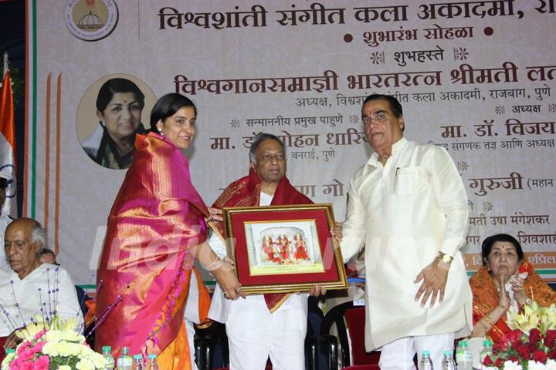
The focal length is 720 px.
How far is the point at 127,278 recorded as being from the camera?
3572 mm

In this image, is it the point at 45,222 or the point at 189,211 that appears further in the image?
the point at 45,222

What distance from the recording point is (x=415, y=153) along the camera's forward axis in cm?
389

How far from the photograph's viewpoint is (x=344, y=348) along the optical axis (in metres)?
4.30

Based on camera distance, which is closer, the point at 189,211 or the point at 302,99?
the point at 189,211

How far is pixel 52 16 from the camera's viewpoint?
685 centimetres

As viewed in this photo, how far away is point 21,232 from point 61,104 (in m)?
2.58

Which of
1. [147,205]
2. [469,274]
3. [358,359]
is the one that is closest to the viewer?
[147,205]

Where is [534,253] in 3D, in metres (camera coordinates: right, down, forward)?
(2.30, 0.61, 6.44)

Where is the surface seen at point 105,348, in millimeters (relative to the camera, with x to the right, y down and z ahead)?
(-708, 673, 2945)

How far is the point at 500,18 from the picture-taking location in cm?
677

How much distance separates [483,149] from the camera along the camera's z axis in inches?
260

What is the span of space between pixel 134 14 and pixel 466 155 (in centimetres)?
339

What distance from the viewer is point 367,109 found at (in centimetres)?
399

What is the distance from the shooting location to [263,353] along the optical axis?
4.01m

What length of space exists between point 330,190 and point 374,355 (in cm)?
243

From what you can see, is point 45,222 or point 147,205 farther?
point 45,222

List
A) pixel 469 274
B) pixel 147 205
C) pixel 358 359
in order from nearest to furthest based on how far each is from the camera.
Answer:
pixel 147 205 → pixel 358 359 → pixel 469 274

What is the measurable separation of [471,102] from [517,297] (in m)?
2.84

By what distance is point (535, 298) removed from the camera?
4.26 metres

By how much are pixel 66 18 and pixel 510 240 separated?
4631mm

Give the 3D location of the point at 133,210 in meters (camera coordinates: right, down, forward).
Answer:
(-0.73, 0.13, 3.66)

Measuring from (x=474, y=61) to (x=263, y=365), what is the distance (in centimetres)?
394
